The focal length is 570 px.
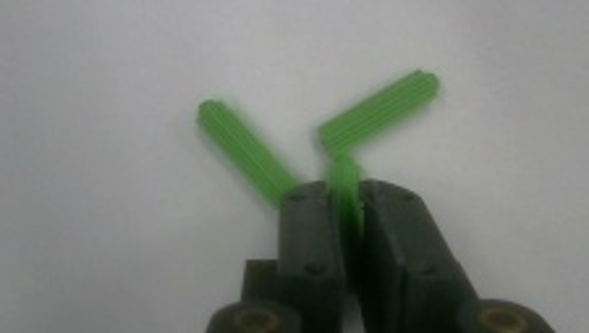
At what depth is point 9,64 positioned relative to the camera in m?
0.121

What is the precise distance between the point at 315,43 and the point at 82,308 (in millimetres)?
72

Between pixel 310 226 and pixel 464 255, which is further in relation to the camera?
pixel 464 255

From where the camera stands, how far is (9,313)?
0.114 metres

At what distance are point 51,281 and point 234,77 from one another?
0.184 ft

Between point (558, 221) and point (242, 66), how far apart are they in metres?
0.070

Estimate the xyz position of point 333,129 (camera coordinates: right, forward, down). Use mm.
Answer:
(8, 113, -7)

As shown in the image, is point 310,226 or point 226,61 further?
point 226,61

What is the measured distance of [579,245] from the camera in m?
0.110

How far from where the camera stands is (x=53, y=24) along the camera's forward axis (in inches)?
4.78

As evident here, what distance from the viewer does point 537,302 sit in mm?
109

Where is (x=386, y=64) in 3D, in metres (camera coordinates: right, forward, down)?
(0.019, 0.117, -0.021)

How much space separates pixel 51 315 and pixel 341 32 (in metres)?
0.083

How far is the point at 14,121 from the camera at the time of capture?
0.119m

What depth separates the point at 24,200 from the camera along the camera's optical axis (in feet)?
0.384

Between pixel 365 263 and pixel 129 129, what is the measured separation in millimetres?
58

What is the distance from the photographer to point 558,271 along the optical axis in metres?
0.110

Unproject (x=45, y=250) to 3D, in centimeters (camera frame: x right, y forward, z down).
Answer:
(-5.1, 11.5, 1.7)

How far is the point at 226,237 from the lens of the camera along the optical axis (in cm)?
11.4
